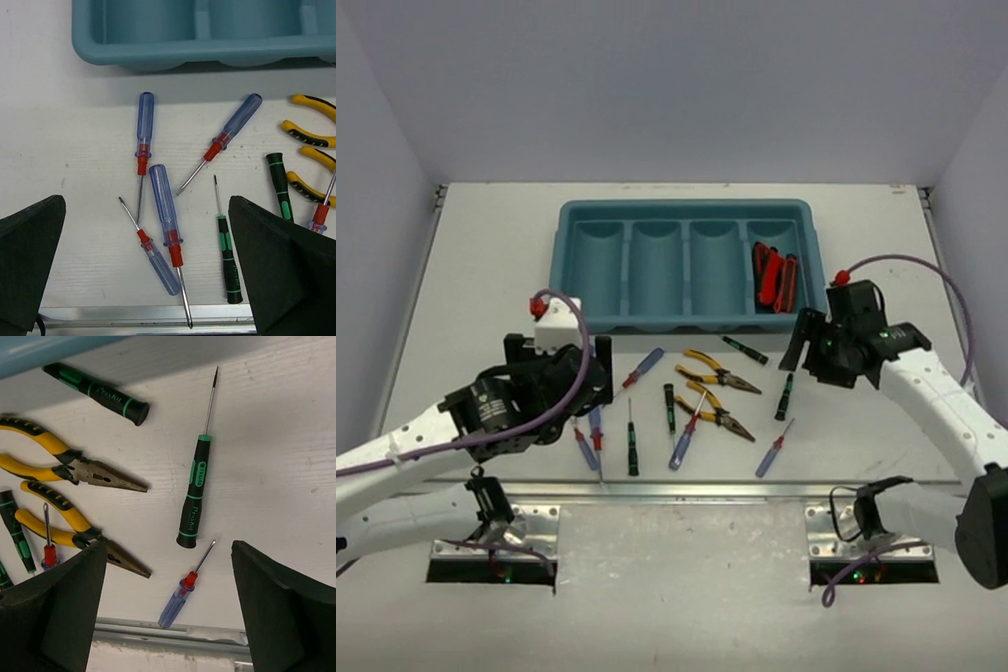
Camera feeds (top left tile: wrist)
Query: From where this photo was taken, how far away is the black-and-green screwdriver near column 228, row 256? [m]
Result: 0.313
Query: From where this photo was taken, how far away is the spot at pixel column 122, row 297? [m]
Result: 0.315
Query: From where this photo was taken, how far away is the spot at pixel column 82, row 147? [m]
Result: 0.338
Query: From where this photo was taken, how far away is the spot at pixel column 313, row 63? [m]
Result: 0.360
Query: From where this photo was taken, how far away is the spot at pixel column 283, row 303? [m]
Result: 0.087
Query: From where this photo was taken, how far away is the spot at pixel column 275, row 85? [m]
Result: 0.354
